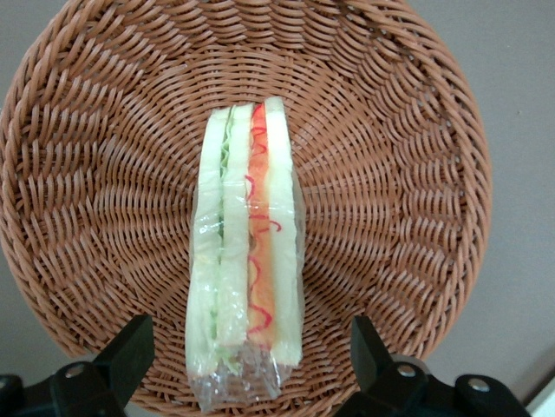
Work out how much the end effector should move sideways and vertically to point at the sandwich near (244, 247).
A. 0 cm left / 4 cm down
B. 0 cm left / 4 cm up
B
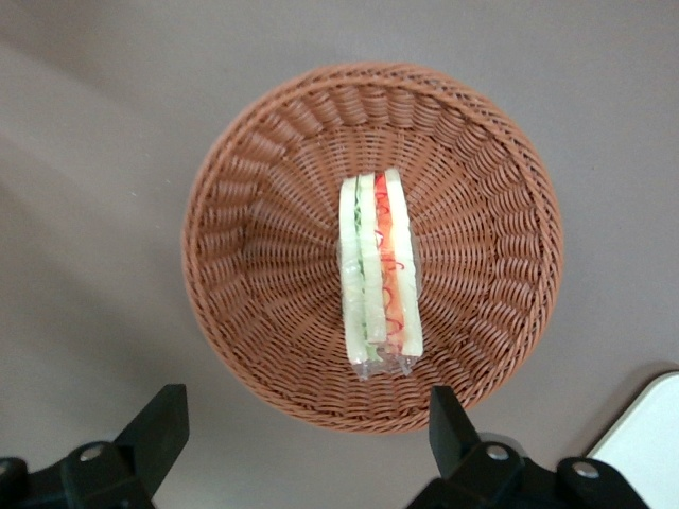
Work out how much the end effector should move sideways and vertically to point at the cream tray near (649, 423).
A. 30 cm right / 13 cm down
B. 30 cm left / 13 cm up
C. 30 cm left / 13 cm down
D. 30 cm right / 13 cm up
A
